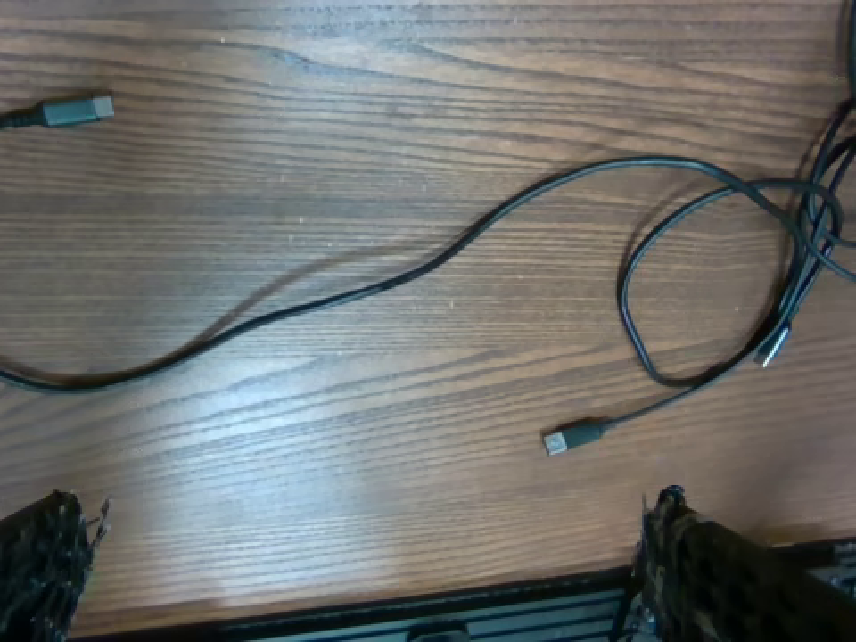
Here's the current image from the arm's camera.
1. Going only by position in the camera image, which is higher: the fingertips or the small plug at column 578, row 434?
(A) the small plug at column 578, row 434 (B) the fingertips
A
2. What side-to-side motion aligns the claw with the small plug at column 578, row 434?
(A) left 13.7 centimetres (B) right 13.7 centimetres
B
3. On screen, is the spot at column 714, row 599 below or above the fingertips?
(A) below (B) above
A
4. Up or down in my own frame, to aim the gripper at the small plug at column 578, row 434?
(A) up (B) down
B
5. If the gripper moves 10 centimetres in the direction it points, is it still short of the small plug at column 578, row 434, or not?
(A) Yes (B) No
A
